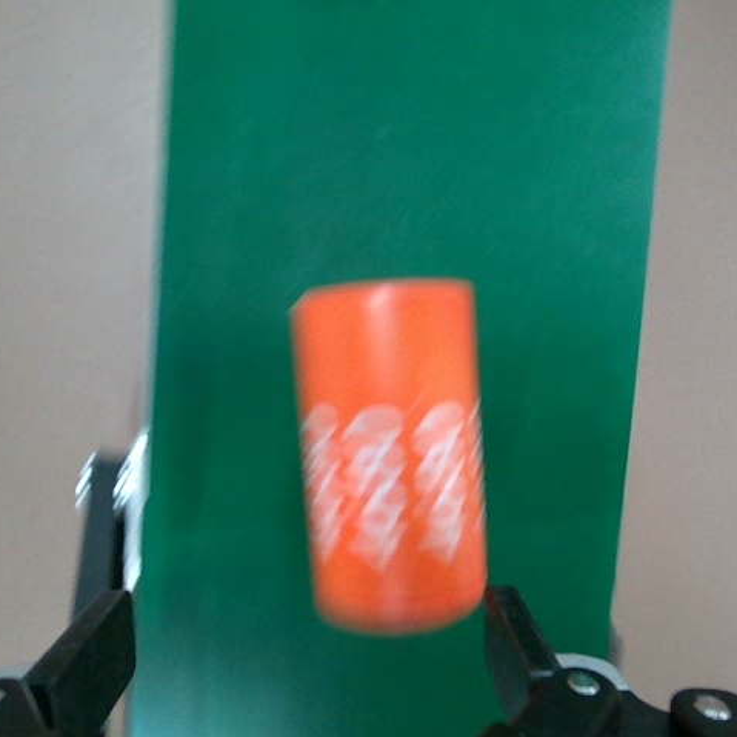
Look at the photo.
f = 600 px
gripper translation to the orange cylinder (millimetres; count right and down and forward as positive) = [20, -45, -18]
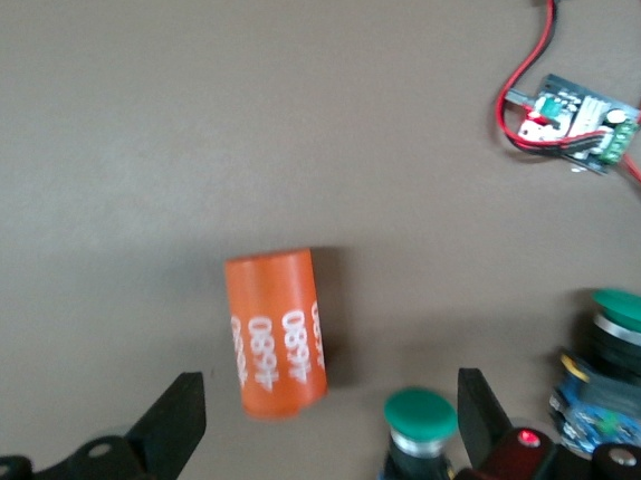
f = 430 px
gripper translation to the orange cylinder (millimetres; count right and down and forward as positive) = [-31, -2, 48]
